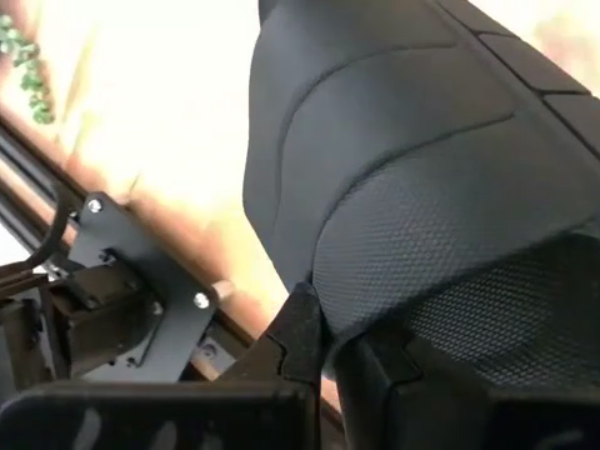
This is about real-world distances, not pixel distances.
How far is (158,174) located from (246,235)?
8.0 centimetres

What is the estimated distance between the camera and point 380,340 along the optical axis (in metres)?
0.071

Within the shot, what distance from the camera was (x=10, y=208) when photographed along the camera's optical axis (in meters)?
0.342

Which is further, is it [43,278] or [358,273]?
[43,278]

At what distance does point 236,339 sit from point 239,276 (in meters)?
0.041

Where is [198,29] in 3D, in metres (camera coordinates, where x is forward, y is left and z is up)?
(0.250, 0.064, 0.122)

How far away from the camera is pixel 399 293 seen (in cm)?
7.7

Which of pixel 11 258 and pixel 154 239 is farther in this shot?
pixel 11 258

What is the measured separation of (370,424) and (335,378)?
0.019 meters

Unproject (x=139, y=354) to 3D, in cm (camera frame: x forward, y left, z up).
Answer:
(26.8, 11.0, -8.8)

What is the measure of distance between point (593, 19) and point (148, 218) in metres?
0.270

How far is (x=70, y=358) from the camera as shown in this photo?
0.695 feet

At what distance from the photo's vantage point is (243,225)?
0.843 feet

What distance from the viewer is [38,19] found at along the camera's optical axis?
0.997ft

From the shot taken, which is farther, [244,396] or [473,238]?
[473,238]

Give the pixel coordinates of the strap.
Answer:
(396, 101)

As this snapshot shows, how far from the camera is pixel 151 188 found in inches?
11.09

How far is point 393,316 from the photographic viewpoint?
79 millimetres
